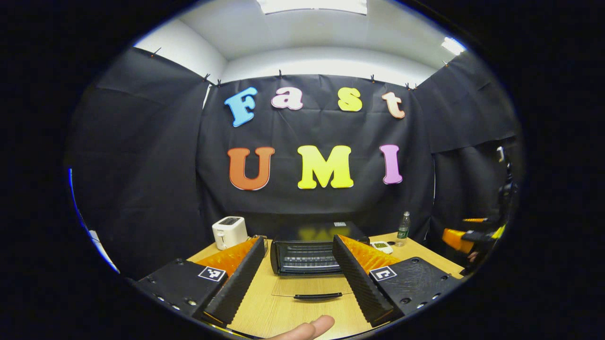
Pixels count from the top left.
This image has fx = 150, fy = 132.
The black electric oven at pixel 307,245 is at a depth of 0.409 m.
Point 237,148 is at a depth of 0.873 m.
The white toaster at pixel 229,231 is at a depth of 0.551 m.
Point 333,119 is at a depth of 0.896 m.
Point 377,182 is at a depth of 0.813 m.
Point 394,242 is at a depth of 0.582 m.
